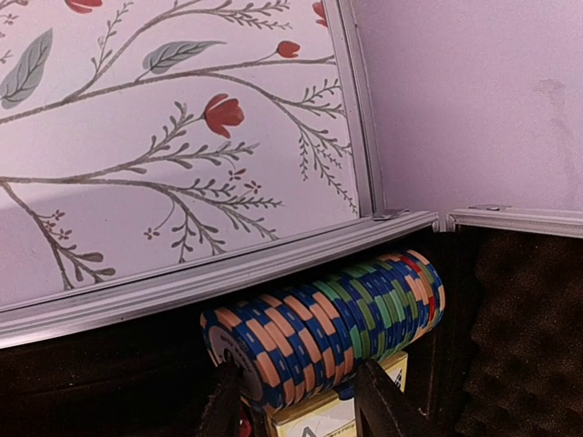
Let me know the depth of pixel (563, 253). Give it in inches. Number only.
3.4
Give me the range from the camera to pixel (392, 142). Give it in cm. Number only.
19.7
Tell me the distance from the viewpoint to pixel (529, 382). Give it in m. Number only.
0.100
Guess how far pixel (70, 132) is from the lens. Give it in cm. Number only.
8.2
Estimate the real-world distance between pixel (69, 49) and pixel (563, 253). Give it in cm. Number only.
19.6
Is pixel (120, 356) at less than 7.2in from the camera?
Yes.
